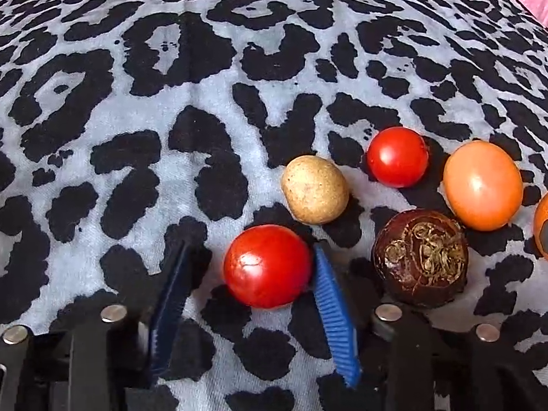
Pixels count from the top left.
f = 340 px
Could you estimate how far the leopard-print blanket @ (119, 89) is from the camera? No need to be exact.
0.18 m.

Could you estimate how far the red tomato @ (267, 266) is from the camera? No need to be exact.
0.11 m.

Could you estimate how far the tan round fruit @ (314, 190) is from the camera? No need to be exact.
0.12 m.

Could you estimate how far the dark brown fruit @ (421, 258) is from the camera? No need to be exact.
0.11 m.

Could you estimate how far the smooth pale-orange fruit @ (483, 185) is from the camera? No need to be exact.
0.12 m.

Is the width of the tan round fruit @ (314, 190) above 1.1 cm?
Yes.

